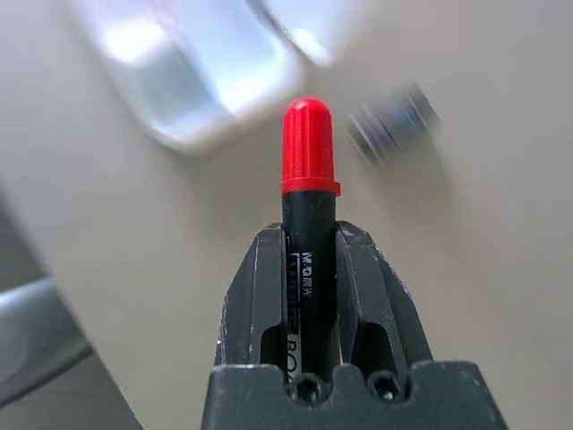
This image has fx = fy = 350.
- For the log: distance between the black marker seen at column 309, row 179 and the point at column 133, row 234?
- Around 11.8 cm, point to point.
- Estimate how far from the lens the black marker seen at column 309, row 179 is.
- The camera is 11.8 cm from the black marker seen at column 309, row 179.
- Let me know the depth of the point at column 293, row 42.
- Roughly 20.7 cm.
- I want to know how far the point at column 383, row 102 is from the camera.
- Looks like 21.1 cm.
